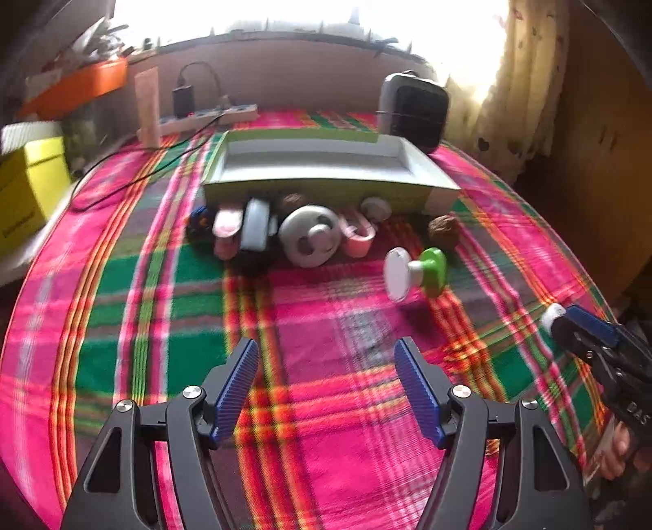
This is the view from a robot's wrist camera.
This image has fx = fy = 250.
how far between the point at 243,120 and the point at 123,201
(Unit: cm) about 29.9 cm
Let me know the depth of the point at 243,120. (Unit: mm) about 401 mm
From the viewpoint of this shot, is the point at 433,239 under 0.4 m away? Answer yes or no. yes
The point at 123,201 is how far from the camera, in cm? about 20.9 cm
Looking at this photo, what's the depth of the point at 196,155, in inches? about 11.3 in
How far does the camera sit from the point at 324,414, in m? about 0.110 m
